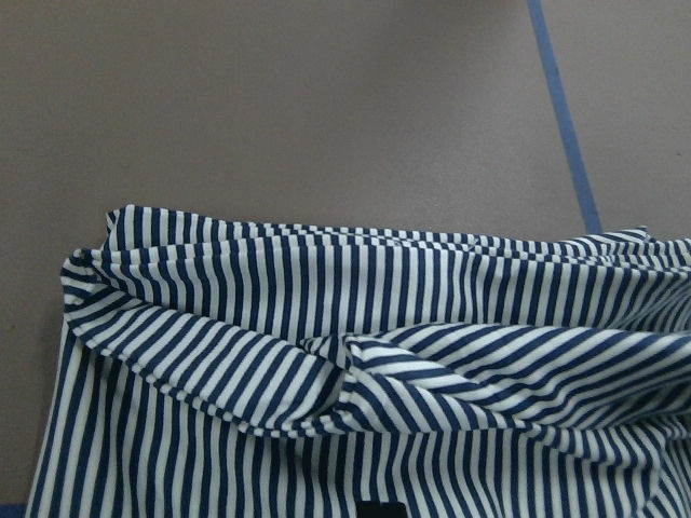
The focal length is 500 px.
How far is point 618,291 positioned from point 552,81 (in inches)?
5.65

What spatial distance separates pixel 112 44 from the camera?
0.257m

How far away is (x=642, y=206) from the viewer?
0.273 metres

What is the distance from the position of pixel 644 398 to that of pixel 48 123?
0.946ft

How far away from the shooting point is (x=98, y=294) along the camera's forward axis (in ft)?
0.649

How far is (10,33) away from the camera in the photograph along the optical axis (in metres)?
0.248

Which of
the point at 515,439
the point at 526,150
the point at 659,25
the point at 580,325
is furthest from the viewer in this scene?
the point at 659,25

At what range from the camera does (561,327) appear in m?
0.225

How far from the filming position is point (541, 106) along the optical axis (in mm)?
293

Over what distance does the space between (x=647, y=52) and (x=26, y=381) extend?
0.395 m

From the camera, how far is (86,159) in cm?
22.7

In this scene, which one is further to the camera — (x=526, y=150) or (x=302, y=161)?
(x=526, y=150)

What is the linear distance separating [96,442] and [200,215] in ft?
0.328

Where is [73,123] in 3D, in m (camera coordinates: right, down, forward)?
(-0.127, -0.065, 0.234)

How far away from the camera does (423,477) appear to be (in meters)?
0.194

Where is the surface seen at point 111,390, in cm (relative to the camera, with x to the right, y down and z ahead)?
(-8.7, 4.8, 18.7)

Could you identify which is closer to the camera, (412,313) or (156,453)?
(156,453)

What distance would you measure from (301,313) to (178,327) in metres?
0.049

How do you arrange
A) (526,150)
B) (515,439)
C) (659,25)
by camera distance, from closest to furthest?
(515,439)
(526,150)
(659,25)

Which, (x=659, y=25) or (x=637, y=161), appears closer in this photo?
(x=637, y=161)

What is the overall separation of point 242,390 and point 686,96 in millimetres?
327

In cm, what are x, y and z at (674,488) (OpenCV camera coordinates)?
(13.6, 9.4, 20.6)

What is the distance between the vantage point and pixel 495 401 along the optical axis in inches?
7.64
